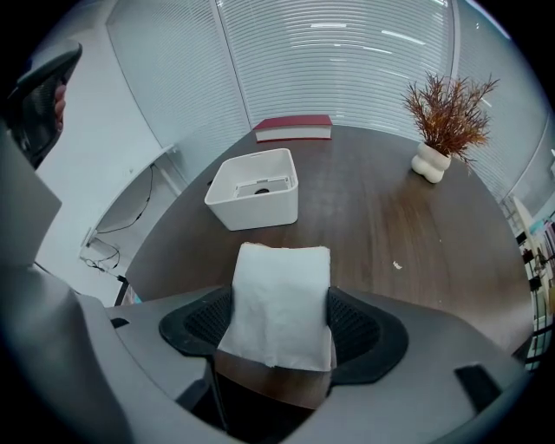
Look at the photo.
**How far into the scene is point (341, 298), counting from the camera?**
2.6 inches

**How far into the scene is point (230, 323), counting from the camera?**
3.1 inches

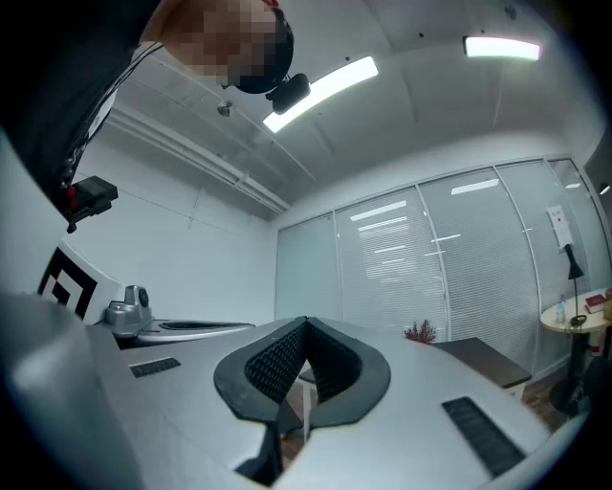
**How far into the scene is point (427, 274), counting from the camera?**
44.8 inches

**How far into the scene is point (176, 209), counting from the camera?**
56.8 inches

